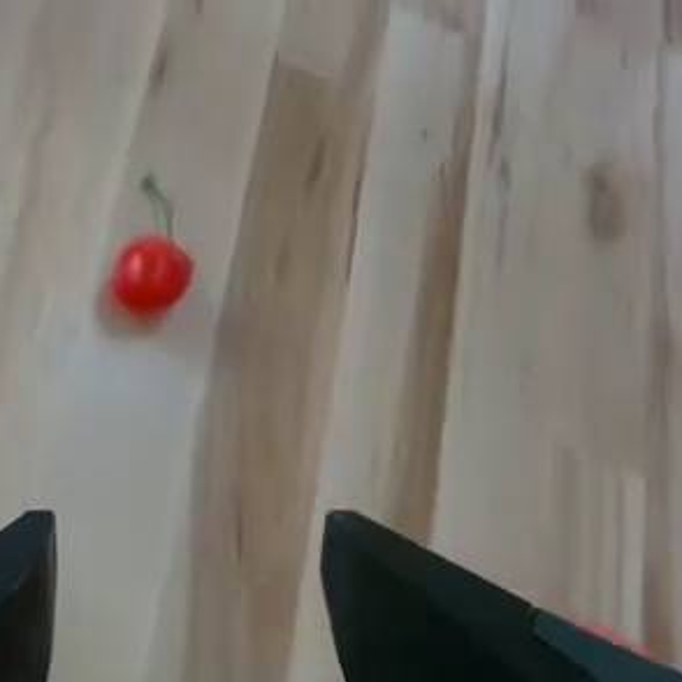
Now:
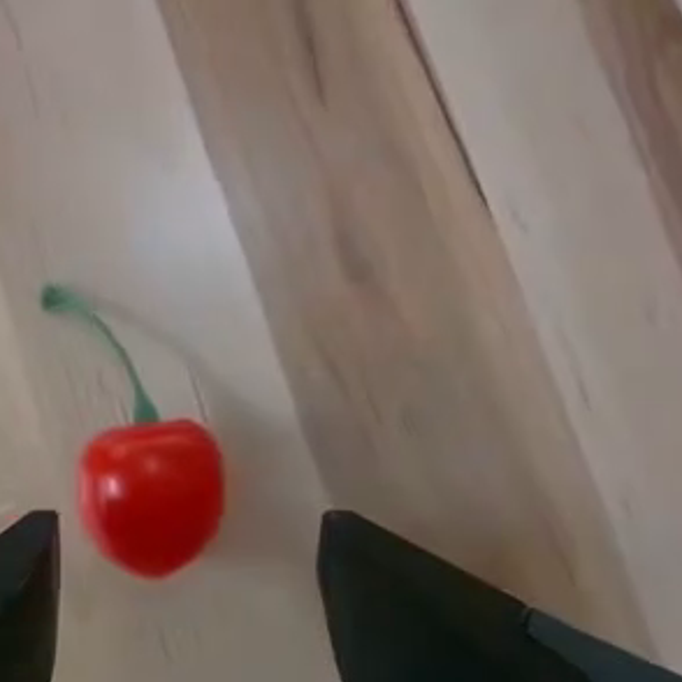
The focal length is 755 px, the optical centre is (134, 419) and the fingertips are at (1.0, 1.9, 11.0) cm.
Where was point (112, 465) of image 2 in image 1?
[141, 252]
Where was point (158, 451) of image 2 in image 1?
[167, 256]
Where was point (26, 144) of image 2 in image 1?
[176, 114]
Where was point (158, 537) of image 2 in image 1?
[143, 293]
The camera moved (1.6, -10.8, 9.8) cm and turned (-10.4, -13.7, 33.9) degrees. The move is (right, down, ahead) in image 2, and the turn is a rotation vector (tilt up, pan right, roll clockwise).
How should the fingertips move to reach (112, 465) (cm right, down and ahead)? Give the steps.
Same point in image 1: (141, 252)
Lens distortion: small
Corrected for the turn = (141, 252) rotated by (10.4, 13.7, -33.9) degrees = (176, 77)
Parallax in y = 77 - 465 = -388 px
Pixels from centre = 77 - 419 = -342 px
Depth = (focal length * move down - pixels from centre * move ahead) / parallax = (755 * (-10.8) - (-342) * 9.8) / (-388) = (-8154 - (-3351.6)) / (-388) = -4802.4 / (-388) = 12.4 cm
Right of the camera = (x - centre x) * depth / focal length = (112 - 134) * 12.4 / 755 = -0.4 cm
Down from the camera = (y - centre y) * depth / focal length = (465 - 419) * 12.4 / 755 = 0.8 cm
Offset = (right, down, depth) - fingertips = (-0.4, 0.8, 12.4) - (1.0, 1.9, 11.0) = (-1.4, -1.1, 1.4) cm
Between the fingers? no
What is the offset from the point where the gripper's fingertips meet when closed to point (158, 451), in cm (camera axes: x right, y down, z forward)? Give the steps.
Same point in image 1: (167, 256)
Lens distortion: small
Corrected for the turn = (167, 256) rotated by (10.4, 13.7, -33.9) degrees = (201, 63)
Parallax in y = 63 - 451 = -388 px
Pixels from centre = 63 - 419 = -356 px
Depth = (focal length * move down - pixels from centre * move ahead) / parallax = (755 * (-10.8) - (-356) * 9.8) / (-388) = (-8154 - (-3488.8)) / (-388) = -4665.2 / (-388) = 12.0 cm
Right of the camera = (x - centre x) * depth / focal length = (158 - 134) * 12.0 / 755 = 0.4 cm
Down from the camera = (y - centre y) * depth / focal length = (451 - 419) * 12.0 / 755 = 0.5 cm
Offset = (right, down, depth) - fingertips = (0.4, 0.5, 12.0) - (1.0, 1.9, 11.0) = (-0.6, -1.4, 1.0) cm
Between the fingers? maybe
